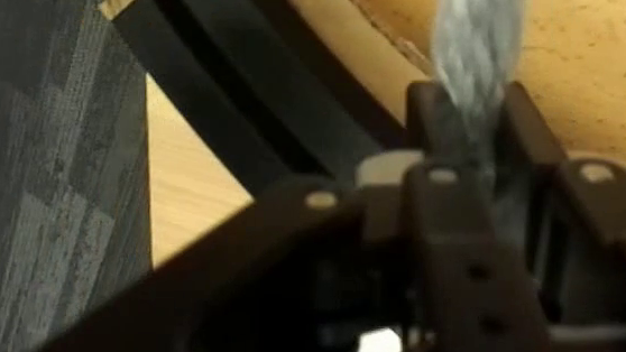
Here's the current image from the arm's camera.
<question>Estimate depth: the point at (494, 321).</question>
<answer>9.2 cm</answer>
<question>Estimate depth: the point at (212, 212).</question>
<answer>45.3 cm</answer>
<question>Estimate depth: the point at (265, 244).</question>
<answer>11.5 cm</answer>
<question>Estimate depth: the point at (46, 265).</question>
<answer>191.5 cm</answer>
